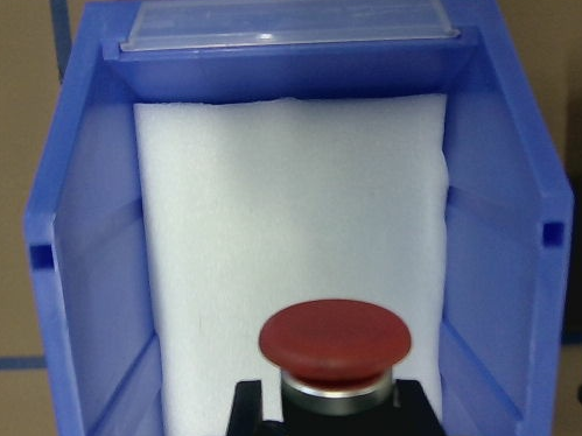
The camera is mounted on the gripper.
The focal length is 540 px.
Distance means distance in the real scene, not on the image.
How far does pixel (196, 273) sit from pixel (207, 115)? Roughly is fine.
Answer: That's roughly 9 cm.
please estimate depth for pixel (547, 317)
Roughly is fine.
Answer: About 21 cm.
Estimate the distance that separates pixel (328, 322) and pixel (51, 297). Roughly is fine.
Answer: ~11 cm
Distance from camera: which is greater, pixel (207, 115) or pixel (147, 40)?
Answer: The farther one is pixel (207, 115).
